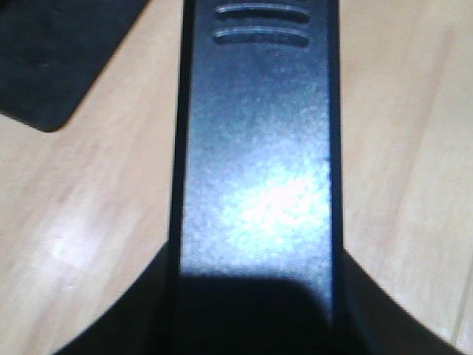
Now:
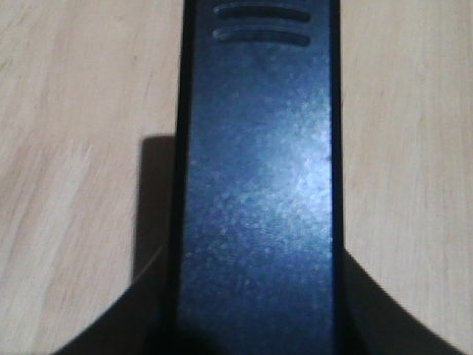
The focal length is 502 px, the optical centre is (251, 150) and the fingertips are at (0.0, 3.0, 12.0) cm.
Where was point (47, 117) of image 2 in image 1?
[124, 184]
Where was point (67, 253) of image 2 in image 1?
[119, 268]
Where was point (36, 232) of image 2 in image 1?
[104, 252]
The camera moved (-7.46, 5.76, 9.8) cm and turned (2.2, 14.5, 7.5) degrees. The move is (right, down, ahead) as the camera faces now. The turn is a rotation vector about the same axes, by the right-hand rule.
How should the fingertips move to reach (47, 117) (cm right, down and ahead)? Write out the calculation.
In image 1: (124, 184)
Lens distortion: small
With the camera's turn undone = (124, 184) rotated by (-2.2, -14.5, -7.5) degrees = (-17, 235)
Parallax in y = 235 - 117 = 118 px
Pixels from centre = 235 - 150 = 85 px
Depth = (focal length · move down - pixels from centre · move ahead) / parallax = (502 · 5.76 - 85 · 9.8) / 118 = (2891.52 - 833) / 118 = 2058.52 / 118 = 17.4 cm
Right of the camera = (x - centre x) · depth / focal length = (47 - 251) · 17.4 / 502 = -7.1 cm
Down from the camera = (y - centre y) · depth / focal length = (117 - 150) · 17.4 / 502 = -1.1 cm
From the fingertips = (right, down, depth) - fingertips = (-7.1, -1.1, 17.4) - (0.0, 3.0, 12.0) = (-7.1, -4.1, 5.4) cm
If I closed now, would that point be between the fingertips? no
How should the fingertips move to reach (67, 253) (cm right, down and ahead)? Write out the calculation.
In image 1: (119, 268)
Lens distortion: small
With the camera's turn undone = (119, 268) rotated by (-2.2, -14.5, -7.5) degrees = (-11, 329)
Parallax in x = -11 - 67 = -78 px
Pixels from centre = -11 - 251 = -262 px
Depth = (focal length · move right - pixels from centre · move ahead) / parallax = (502 · (-7.46) - (-262) · 9.8) / (-78) = (-3744.92 - (-2567.6)) / (-78) = -1177.32 / (-78) = 15.1 cm
Right of the camera = (x - centre x) · depth / focal length = (67 - 251) · 15.1 / 502 = -5.5 cm
Down from the camera = (y - centre y) · depth / focal length = (253 - 150) · 15.1 / 502 = 3.1 cm
From the fingertips = (right, down, depth) - fingertips = (-5.5, 3.1, 15.1) - (0.0, 3.0, 12.0) = (-5.5, 0.1, 3.1) cm
If I closed now, would that point be between the fingertips? no
